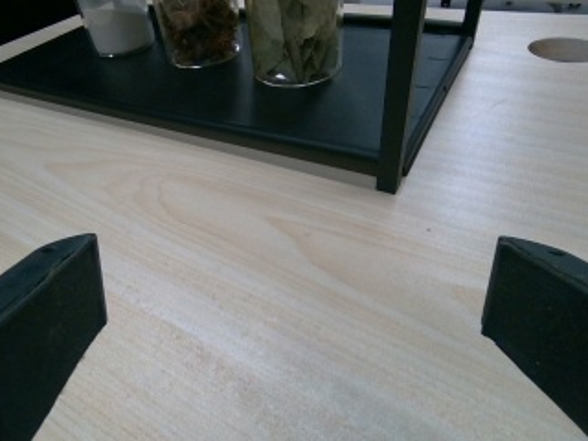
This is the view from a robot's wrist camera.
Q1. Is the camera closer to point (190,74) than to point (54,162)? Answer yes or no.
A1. No

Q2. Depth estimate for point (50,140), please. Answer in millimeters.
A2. 264

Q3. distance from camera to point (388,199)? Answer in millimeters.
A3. 201

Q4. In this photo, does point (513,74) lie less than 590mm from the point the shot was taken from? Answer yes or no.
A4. Yes

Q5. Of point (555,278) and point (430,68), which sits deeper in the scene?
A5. point (430,68)

